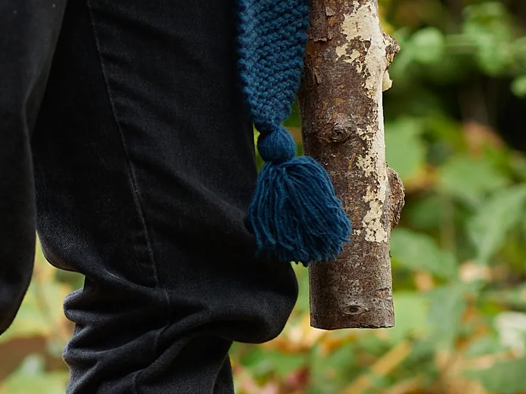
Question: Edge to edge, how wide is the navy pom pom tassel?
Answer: About 0.08m

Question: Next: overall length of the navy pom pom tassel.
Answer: About 0.12m

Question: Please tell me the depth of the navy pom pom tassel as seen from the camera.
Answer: About 1.64m

